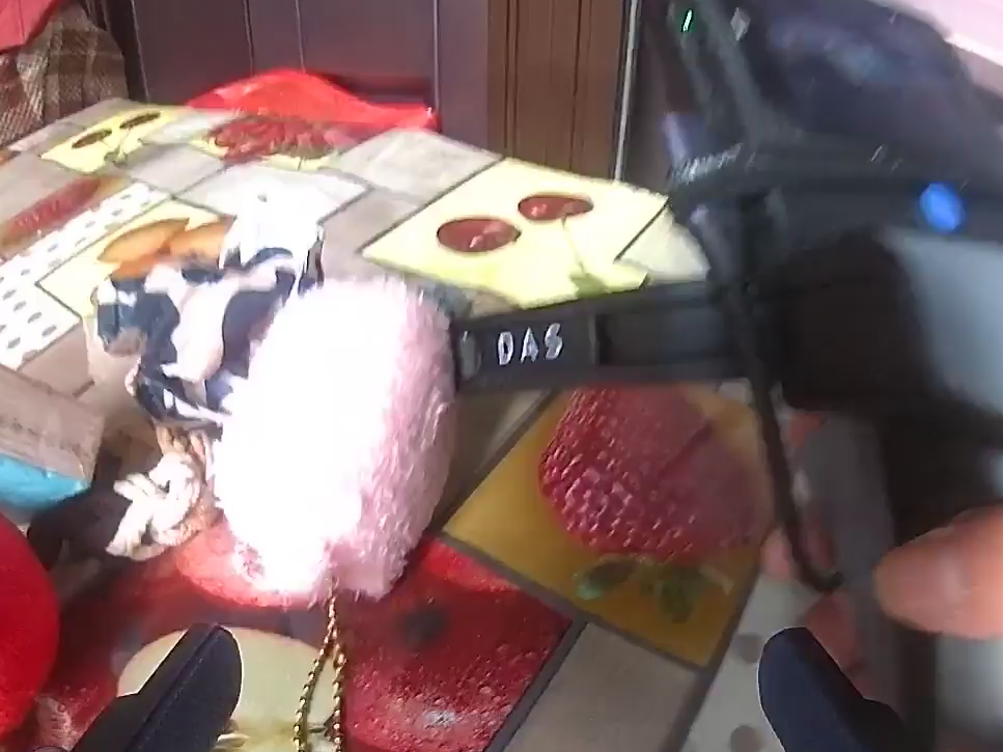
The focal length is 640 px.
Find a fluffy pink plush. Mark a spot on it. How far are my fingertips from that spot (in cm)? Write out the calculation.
Where the fingertips would meet: pixel (496, 628), depth ≈ 13.1 cm
Fluffy pink plush: pixel (330, 464), depth ≈ 13.6 cm
Forward = object depth - fingertip depth = 13.6 - 13.1 = 0.5 cm
Right of the fingertips ≈ -3.6 cm
Down from the fingertips ≈ -3.4 cm
Distance = sqrt(forward^2 + right^2 + down^2) = sqrt(0.5^2 + (-3.6)^2 + (-3.4)^2) = 5.0 cm
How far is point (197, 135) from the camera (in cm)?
40.8
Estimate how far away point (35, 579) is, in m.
0.125
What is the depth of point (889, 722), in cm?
7.3
